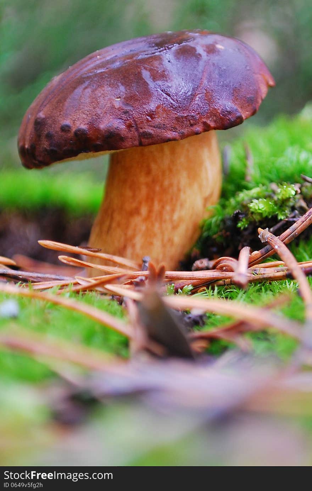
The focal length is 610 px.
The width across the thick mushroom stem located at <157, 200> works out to 3.9 centimeters.
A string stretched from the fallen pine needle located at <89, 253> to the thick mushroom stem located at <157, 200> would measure 3.0 centimeters.
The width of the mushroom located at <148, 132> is 7.2 centimeters.
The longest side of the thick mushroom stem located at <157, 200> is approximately 6.2 centimeters.
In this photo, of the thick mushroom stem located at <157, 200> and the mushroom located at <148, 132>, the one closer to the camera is the mushroom.
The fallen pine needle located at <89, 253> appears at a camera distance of 18.7 centimeters.
